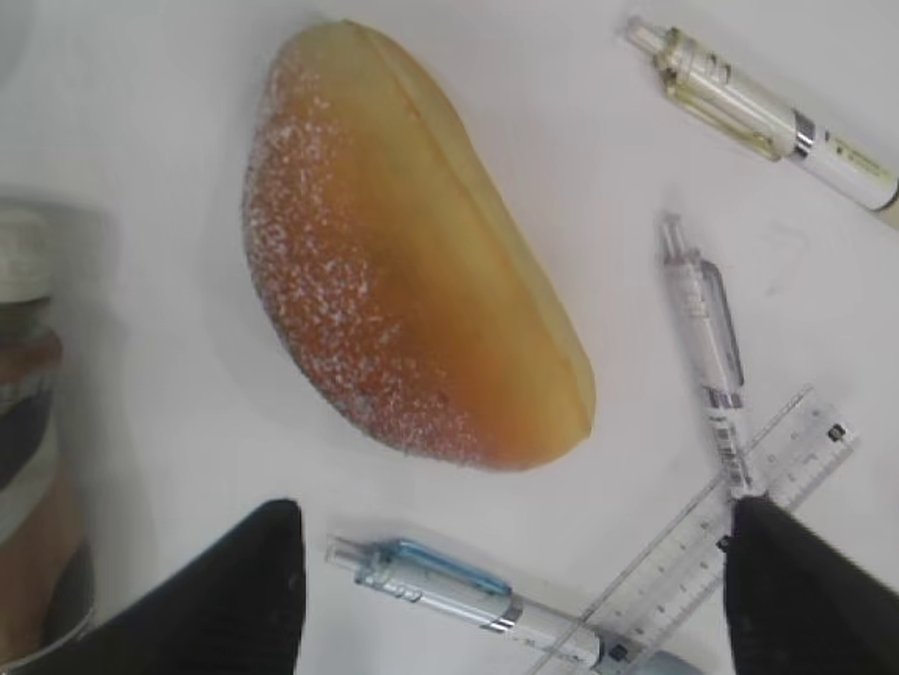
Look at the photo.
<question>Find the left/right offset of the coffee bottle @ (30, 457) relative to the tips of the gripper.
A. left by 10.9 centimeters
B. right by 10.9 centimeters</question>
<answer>A.</answer>
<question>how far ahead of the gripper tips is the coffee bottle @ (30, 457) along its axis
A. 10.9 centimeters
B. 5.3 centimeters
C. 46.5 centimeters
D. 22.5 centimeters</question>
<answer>B.</answer>
